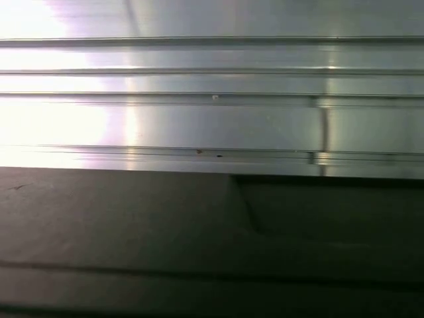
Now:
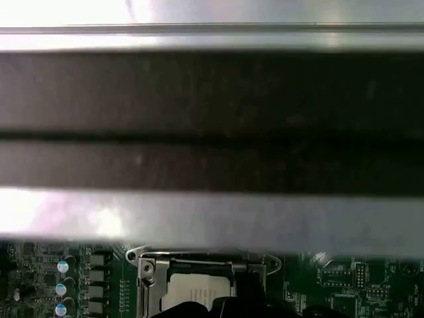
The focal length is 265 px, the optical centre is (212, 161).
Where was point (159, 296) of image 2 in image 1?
out of view
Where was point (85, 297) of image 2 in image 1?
out of view
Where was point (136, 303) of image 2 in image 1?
out of view
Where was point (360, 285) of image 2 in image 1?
out of view
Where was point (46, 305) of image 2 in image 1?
out of view
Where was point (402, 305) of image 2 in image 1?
out of view
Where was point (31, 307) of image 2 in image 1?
out of view
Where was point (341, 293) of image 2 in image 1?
out of view
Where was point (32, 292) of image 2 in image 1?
out of view
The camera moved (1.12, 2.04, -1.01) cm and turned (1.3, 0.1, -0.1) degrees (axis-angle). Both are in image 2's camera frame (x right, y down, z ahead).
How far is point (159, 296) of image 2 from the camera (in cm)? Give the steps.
Match in image 1: out of view, so can't triangulate
Estimated depth ≈ 16.9 cm
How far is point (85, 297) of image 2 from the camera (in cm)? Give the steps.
Match in image 1: out of view, so can't triangulate
Estimated depth ≈ 17.8 cm
